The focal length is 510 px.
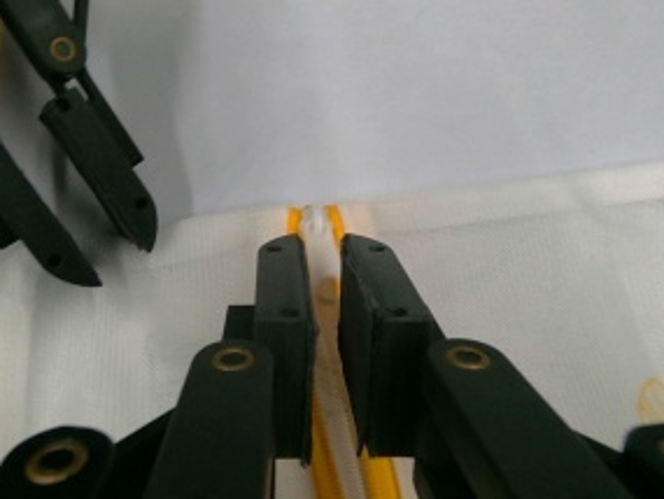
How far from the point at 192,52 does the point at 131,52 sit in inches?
0.78

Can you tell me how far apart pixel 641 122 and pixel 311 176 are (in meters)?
0.10

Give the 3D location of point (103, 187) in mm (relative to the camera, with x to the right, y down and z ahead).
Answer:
(-53, -14, 112)

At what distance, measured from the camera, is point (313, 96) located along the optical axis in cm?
15.6

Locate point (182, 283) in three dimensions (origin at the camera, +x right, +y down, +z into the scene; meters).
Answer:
(-0.037, 0.009, 0.124)

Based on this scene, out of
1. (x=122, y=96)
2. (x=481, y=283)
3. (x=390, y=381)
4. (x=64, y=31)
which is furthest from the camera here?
(x=122, y=96)

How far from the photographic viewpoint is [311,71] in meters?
0.16

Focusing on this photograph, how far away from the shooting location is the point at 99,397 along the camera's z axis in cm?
10.8

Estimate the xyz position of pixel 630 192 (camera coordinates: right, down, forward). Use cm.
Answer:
(8.4, -1.6, 15.2)

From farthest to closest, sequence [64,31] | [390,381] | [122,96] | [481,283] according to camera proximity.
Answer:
1. [122,96]
2. [481,283]
3. [64,31]
4. [390,381]

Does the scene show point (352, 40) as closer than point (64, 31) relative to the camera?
No

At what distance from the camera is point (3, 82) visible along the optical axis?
0.491 feet

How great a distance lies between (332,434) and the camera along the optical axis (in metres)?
0.10

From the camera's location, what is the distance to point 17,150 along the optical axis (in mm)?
143

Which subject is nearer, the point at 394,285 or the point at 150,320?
the point at 394,285

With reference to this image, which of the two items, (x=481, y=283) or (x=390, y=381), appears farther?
(x=481, y=283)

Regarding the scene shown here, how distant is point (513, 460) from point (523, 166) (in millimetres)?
118

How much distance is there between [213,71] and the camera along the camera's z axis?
0.16 m

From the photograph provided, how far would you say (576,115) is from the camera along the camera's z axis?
0.16 m

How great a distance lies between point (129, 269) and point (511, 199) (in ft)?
0.35

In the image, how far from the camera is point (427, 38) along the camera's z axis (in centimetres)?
16.7

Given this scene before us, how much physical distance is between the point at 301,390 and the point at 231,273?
62 mm

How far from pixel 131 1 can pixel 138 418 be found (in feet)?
0.45
